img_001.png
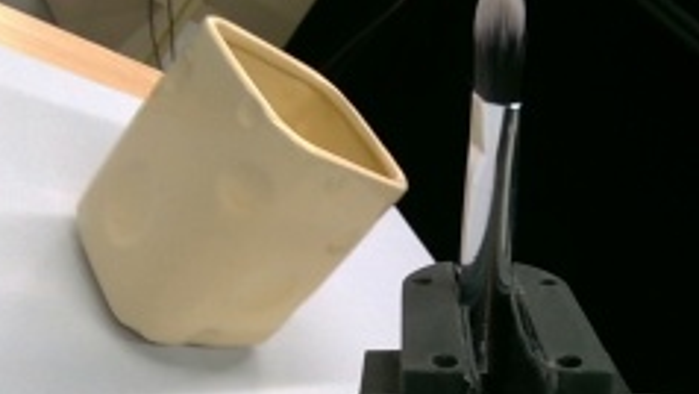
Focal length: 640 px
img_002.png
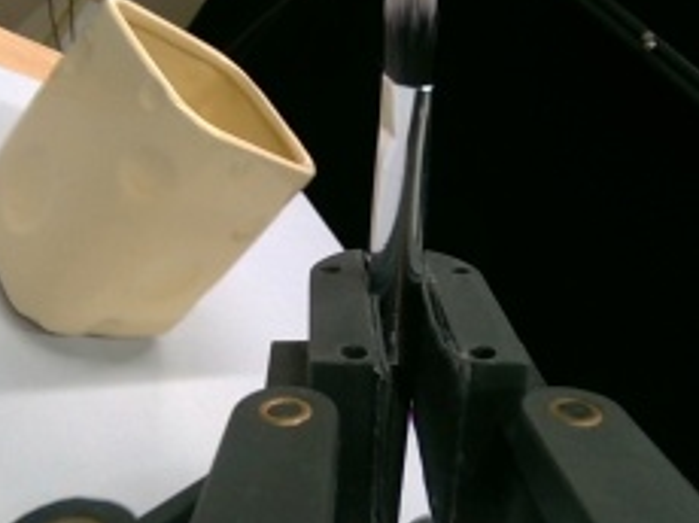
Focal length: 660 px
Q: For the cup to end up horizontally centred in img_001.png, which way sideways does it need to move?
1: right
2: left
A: 1
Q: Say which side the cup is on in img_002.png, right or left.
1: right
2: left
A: 2
